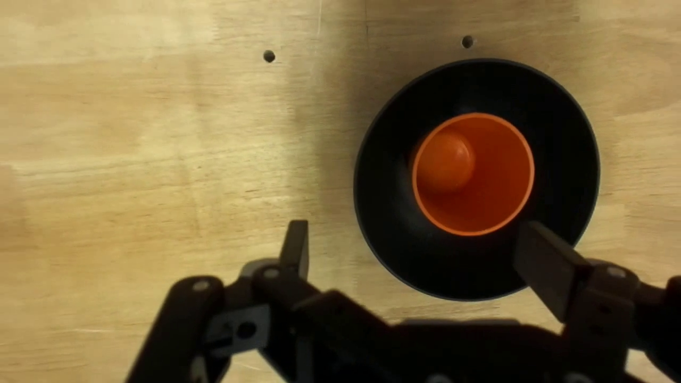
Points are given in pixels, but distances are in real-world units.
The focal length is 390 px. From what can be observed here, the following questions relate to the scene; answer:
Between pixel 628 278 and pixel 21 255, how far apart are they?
0.438 metres

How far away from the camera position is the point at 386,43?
1.023ft

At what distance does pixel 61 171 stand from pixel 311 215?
21.6 cm

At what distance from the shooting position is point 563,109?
0.262 m

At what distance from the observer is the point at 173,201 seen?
33.7 centimetres

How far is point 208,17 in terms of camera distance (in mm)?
308

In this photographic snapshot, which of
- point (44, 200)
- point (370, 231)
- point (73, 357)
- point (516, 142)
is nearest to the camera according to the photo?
point (516, 142)

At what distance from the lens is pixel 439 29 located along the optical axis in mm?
310

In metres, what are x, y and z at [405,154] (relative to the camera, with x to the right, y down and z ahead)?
(0.052, -0.031, 0.316)

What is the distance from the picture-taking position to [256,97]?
0.320 meters

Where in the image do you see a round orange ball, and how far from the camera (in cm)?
[446,161], 32.0 cm

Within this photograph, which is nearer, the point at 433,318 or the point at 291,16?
the point at 291,16

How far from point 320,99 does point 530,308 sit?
0.874ft

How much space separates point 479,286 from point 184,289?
239mm

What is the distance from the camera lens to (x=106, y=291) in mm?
354

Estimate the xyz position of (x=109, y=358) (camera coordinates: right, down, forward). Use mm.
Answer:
(-218, 156, 368)

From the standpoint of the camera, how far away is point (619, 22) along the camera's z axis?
0.309 metres

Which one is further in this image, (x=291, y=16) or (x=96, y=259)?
(x=96, y=259)

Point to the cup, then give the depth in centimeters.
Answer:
(494, 186), 28.7 centimeters
